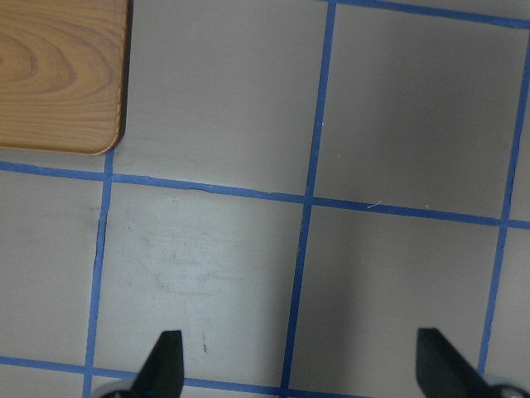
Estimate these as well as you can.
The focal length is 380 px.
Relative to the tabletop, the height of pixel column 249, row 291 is 0.00 metres.
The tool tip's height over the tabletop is 0.30 metres.
